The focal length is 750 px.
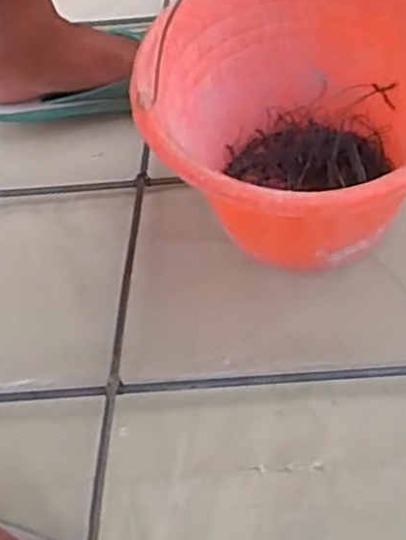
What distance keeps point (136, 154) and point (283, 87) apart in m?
0.158

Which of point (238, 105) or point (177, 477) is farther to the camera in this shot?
point (238, 105)

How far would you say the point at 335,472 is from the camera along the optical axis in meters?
0.505

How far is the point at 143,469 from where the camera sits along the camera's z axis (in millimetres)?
527

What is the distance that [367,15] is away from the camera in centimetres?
58.4

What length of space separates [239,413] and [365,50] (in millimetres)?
309

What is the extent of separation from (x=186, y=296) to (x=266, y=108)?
190mm

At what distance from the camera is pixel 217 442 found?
0.530 metres

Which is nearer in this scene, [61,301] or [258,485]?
[258,485]

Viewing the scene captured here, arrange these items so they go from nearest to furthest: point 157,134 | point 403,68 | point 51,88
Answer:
point 157,134
point 403,68
point 51,88

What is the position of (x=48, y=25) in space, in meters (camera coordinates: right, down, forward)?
(-0.141, -0.224, 0.684)

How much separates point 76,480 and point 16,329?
0.169 meters

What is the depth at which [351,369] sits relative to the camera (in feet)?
1.797

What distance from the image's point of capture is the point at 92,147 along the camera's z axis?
74.2cm

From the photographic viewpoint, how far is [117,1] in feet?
3.145

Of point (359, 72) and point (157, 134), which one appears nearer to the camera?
point (157, 134)

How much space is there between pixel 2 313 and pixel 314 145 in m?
0.302

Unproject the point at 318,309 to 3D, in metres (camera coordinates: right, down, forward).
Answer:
(0.092, 0.032, 0.593)

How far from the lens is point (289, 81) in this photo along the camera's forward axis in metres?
0.659

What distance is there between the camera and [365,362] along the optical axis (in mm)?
554

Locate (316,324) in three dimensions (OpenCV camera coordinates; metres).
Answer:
(0.089, 0.042, 0.581)

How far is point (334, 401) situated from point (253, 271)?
0.140 m

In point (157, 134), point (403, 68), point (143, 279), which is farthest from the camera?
point (143, 279)
